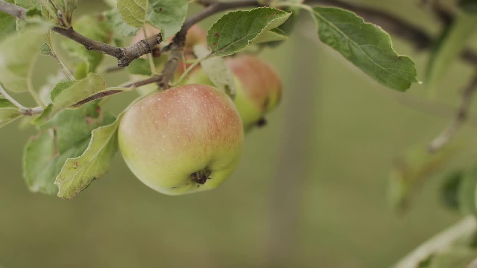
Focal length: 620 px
(1) How wide must the gripper open to fit around the apple located at column 182, row 139?
[A] 0.026 metres
[B] 0.069 metres
[C] 0.042 metres
Solution: B
(2) The length of the green leaf located at column 364, row 47 is what?
[A] 0.150 metres
[B] 0.219 metres
[C] 0.103 metres
[D] 0.071 metres
Solution: D
(3) The green leaf located at column 364, row 47 — depth?
[A] 0.358 metres
[B] 0.668 metres
Solution: A
(4) What's the distance from my viewpoint to the apple located at column 182, row 139?
[A] 0.341 metres
[B] 0.686 metres
[C] 0.169 metres
[D] 1.382 metres
Solution: A
